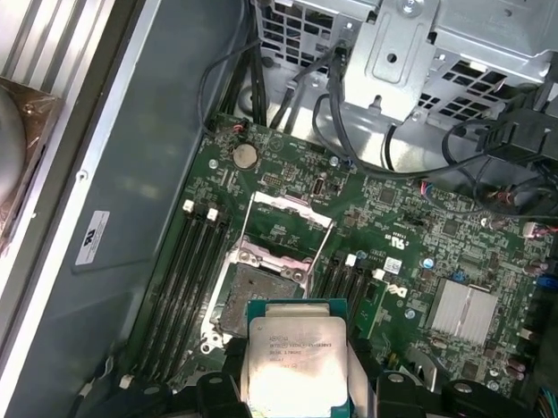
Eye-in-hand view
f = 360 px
How far does the silver hinged cpu cover at pixel (279,263) lie from the point of view of this shot?
=> 28.6 cm.
which is nearer, point (98,65) or point (242,264)
=> Point (98,65).
Let me know the depth of point (452,48).
=> 22.2 cm.
Estimate the camera's range to point (423,240).
=> 29.3 cm.
how far between the silver hinged cpu cover at pixel (279,263) and point (242,264)
=> 3.0 cm.
